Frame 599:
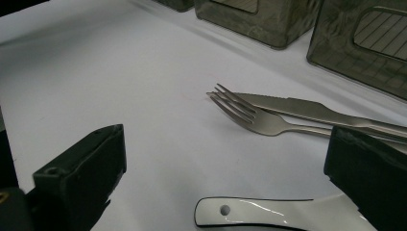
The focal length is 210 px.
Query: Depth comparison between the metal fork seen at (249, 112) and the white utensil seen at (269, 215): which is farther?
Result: The metal fork
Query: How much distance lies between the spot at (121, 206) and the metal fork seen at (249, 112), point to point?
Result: 0.118 metres
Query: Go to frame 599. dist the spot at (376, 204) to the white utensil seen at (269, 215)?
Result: 0.067 metres
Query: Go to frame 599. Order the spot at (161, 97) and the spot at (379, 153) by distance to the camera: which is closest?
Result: The spot at (379, 153)
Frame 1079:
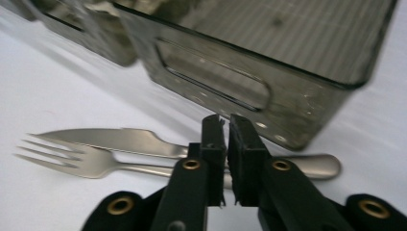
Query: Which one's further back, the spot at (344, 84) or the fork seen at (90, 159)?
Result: The fork seen at (90, 159)
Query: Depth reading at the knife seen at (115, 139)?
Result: 0.167 metres
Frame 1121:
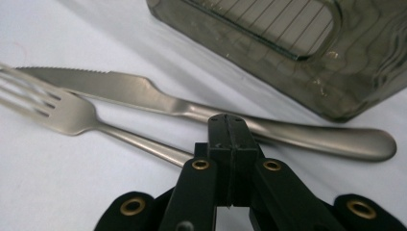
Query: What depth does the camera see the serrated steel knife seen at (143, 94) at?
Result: 0.124 metres
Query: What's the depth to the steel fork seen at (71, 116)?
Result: 0.122 metres
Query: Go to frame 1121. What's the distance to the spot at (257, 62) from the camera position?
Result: 0.113 metres
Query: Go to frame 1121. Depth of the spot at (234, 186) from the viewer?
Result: 0.074 metres
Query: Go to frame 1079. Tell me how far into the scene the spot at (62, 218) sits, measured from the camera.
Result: 0.142 metres
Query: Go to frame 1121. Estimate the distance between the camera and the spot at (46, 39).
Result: 0.147 metres
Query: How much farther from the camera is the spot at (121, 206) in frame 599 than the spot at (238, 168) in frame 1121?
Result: 0.067 metres
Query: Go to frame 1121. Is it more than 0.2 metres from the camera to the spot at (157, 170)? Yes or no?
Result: No
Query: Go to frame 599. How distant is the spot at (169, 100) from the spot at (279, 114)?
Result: 0.100 metres
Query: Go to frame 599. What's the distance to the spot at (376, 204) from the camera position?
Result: 0.065 metres
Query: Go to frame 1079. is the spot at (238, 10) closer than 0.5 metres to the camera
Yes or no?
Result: Yes
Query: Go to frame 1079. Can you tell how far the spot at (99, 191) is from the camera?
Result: 0.149 metres
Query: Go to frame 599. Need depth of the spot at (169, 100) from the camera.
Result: 0.200 metres
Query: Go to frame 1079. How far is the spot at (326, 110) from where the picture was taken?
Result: 0.098 metres
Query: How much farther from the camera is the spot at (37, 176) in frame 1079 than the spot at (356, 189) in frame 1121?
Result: 0.062 metres
